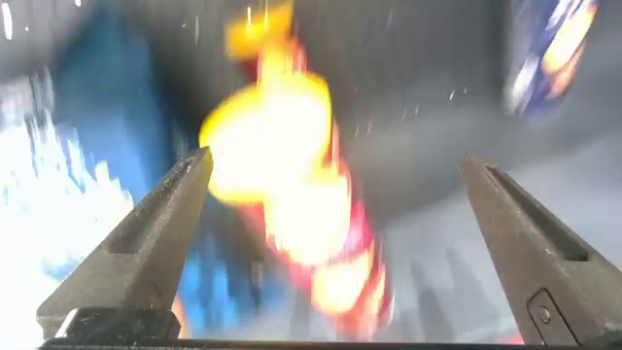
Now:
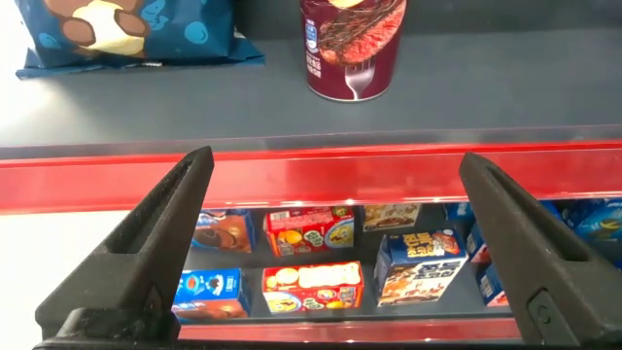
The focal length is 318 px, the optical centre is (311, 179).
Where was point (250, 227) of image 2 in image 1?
out of view
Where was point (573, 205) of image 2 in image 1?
hidden
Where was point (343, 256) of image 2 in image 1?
out of view
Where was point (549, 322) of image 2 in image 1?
on the gripper
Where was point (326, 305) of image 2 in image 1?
out of view
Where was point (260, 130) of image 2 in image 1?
out of view
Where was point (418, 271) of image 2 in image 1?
out of view
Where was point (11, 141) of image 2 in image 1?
out of view
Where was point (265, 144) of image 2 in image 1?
out of view
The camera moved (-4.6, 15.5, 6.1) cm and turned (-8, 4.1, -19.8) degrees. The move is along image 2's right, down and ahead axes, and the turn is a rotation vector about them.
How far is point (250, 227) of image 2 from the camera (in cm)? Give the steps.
Same point in image 1: out of view, so can't triangulate
Estimated depth ≈ 53.0 cm
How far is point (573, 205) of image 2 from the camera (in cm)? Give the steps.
Same point in image 1: hidden, so can't triangulate
Estimated depth ≈ 47.2 cm
